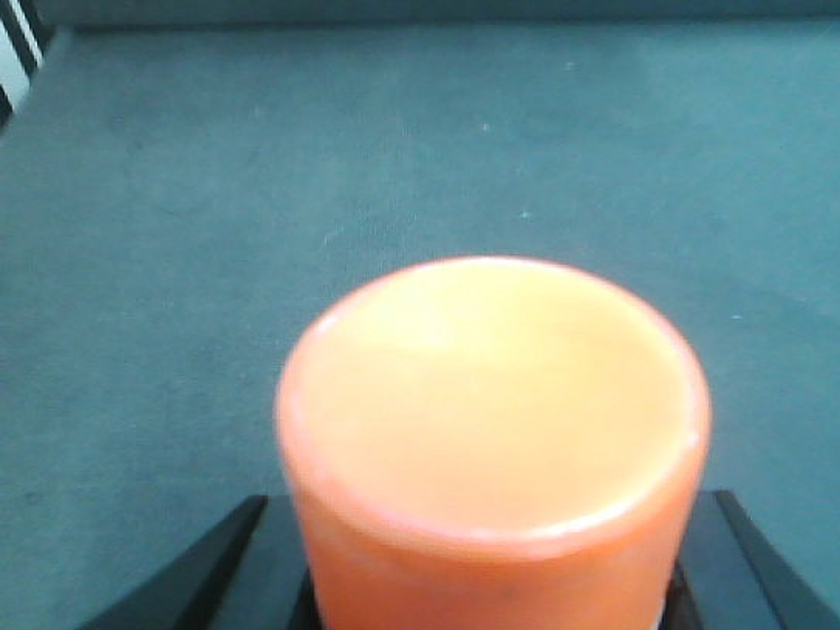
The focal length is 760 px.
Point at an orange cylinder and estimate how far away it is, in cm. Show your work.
Location: (492, 420)
Edge pixels: (293, 493), (693, 493)
Size in pixels = 693 - 293 = 400 px
Actual size ≈ 4.1 cm
Distance from the camera = focal length · actual size / size in pixels = 760 · 4.1 / 400 = 7.8 cm
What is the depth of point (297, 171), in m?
0.616
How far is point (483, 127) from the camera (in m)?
0.658
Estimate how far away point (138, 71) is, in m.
0.707
